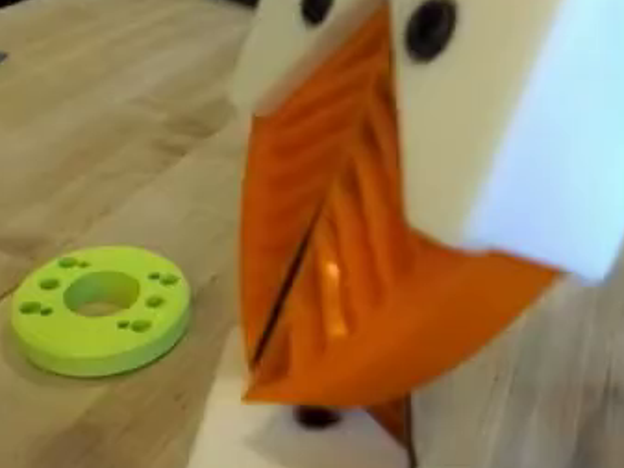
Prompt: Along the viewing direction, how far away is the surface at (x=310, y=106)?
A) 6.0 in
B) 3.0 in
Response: A)

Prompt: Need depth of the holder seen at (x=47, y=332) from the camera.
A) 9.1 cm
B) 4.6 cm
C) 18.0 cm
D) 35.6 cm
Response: D)

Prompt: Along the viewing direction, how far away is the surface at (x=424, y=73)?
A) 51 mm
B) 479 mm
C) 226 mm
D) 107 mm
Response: D)

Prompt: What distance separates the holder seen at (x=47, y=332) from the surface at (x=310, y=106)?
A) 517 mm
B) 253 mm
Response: B)

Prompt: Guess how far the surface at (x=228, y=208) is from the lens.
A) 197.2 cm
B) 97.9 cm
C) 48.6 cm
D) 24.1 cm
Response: C)

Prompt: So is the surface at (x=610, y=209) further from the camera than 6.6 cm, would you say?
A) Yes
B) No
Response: A)

